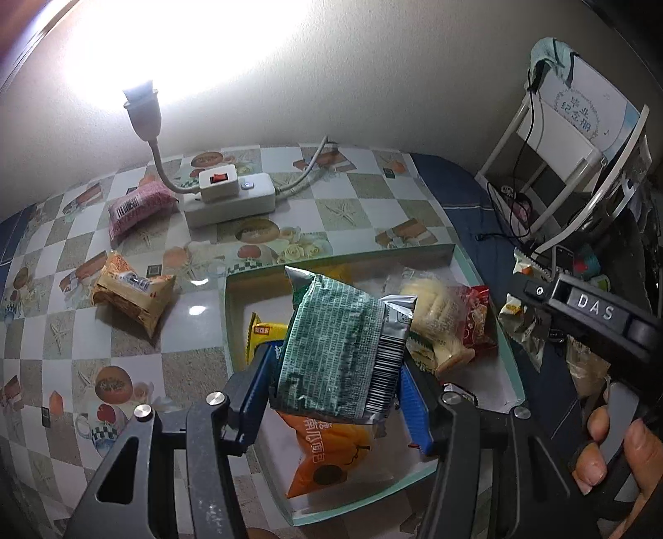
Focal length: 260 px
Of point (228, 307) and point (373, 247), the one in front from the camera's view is point (228, 307).
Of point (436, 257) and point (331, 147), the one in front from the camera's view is point (436, 257).
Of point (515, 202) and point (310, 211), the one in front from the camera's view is point (310, 211).
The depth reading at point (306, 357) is 10 centimetres.
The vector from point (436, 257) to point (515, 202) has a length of 46 centimetres.
